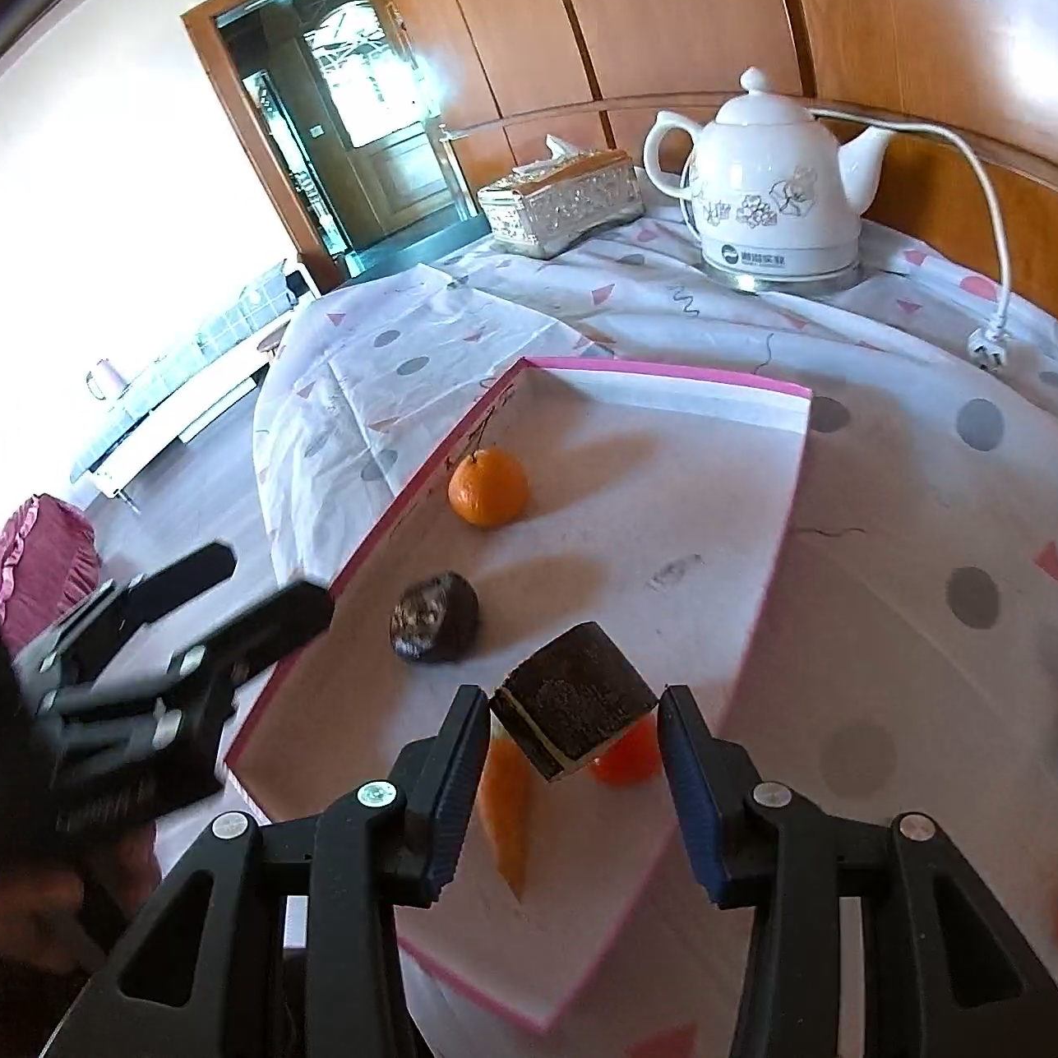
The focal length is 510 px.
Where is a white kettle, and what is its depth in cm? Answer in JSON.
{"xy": [777, 195], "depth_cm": 28.3}
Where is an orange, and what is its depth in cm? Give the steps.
Pixel: (489, 484)
Edges: (461, 460), (517, 516)
Size in pixels = sqrt((517 - 461)^2 + (516 - 460)^2) = 79 px
Physical size: about 4.1 cm
Distance = focal length * physical size / size in pixels = 510 * 4.1 / 79 = 26.5 cm
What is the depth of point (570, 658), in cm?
11.5
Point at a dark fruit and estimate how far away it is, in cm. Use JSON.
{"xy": [434, 618], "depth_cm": 21.2}
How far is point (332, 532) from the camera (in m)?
0.310
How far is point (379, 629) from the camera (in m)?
0.247
